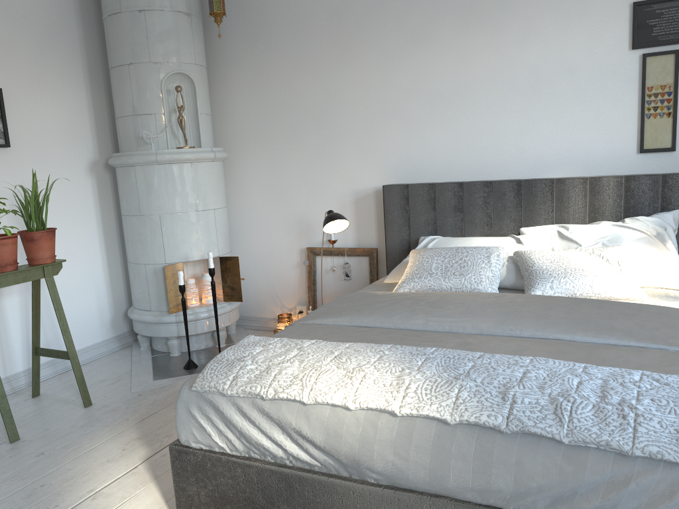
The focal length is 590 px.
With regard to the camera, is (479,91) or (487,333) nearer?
(487,333)

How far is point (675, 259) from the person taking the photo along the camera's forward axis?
2.78 m

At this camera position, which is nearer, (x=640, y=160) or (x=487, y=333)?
(x=487, y=333)

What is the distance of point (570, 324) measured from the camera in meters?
2.10

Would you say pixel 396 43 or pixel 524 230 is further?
pixel 396 43

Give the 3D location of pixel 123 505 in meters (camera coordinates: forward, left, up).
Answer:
(2.19, 0.81, -0.89)

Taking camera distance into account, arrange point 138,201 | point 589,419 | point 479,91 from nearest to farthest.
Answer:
1. point 589,419
2. point 479,91
3. point 138,201

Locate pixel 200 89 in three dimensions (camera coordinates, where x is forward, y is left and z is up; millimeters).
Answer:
(3819, 902, 1140)

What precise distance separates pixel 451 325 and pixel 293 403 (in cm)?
78

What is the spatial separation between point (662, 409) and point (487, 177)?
228 cm

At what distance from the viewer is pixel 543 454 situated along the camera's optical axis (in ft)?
4.62

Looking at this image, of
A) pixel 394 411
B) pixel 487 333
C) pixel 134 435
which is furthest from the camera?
pixel 134 435

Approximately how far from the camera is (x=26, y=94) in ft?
11.5

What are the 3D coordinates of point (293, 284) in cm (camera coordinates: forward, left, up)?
(425, 33, -14)

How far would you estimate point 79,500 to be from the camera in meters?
2.24

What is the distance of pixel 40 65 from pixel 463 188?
2.66 metres

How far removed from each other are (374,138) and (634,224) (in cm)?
162

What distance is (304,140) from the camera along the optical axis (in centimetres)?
399

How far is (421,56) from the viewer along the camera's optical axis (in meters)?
3.54

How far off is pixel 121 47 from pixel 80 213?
109 cm

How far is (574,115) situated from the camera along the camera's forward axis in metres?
3.23

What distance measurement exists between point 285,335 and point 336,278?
174 centimetres

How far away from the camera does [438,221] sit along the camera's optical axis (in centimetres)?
351
